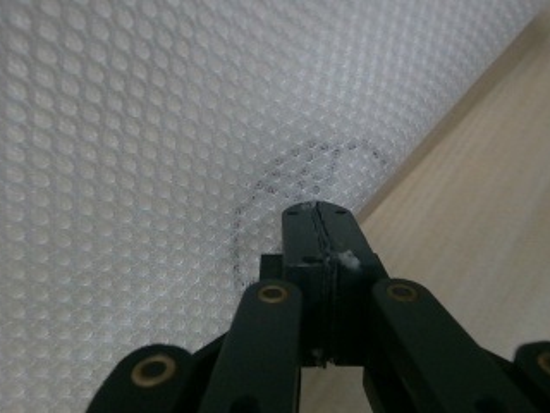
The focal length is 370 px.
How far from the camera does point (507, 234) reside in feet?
0.402

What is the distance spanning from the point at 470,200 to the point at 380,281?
73mm

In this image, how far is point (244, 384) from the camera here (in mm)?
50

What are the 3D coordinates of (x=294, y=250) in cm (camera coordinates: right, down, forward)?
(0.4, 1.0, 8.3)

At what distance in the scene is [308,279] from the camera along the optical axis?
0.253 ft

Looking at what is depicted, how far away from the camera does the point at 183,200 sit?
0.124 m

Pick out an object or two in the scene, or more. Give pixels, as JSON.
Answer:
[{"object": "dimpled cloth", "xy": [109, 138]}, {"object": "faint printed ring", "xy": [306, 184]}]

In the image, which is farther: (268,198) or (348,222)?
(268,198)

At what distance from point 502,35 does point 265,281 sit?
0.500ft

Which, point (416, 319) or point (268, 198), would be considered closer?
point (416, 319)

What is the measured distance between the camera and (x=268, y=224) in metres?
0.131

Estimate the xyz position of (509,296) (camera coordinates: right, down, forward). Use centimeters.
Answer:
(7.5, 2.9, 11.6)

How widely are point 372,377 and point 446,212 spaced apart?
7.3cm

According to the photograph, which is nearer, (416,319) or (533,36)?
(416,319)

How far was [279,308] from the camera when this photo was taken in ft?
0.217

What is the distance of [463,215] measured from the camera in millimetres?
125

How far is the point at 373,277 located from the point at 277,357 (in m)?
0.030

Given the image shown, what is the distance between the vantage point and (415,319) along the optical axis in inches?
2.43
